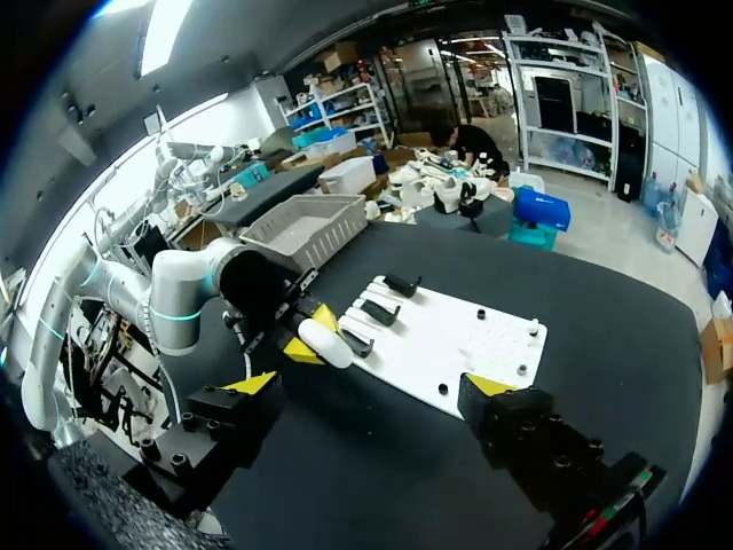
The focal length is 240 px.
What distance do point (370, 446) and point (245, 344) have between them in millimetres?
191

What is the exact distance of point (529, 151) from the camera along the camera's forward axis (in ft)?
7.203

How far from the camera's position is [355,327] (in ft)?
1.214

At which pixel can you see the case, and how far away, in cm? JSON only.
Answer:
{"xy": [326, 340], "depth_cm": 19.6}

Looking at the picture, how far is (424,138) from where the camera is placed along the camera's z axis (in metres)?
2.422

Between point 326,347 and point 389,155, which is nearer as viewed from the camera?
point 326,347

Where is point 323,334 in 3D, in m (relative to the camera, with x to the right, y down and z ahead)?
(-0.041, 0.039, 0.200)

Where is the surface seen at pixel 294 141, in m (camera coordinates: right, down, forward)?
(-0.951, -1.819, 2.499)

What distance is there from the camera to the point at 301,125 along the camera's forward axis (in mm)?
3737

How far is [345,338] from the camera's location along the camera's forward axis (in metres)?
0.326

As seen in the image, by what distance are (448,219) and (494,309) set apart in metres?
0.517

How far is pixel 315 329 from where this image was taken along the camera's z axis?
20.4 cm

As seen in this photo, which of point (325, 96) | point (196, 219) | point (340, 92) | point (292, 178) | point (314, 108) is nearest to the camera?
point (292, 178)

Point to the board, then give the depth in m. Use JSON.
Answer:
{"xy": [469, 344], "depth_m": 0.291}

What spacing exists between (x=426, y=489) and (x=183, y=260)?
460 mm

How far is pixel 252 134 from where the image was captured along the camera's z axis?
3651 millimetres

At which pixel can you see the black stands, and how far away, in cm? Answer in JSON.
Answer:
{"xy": [380, 312], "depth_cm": 34.3}

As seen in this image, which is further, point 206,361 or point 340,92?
point 340,92

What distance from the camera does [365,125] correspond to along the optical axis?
10.176 ft

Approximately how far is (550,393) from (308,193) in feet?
5.143
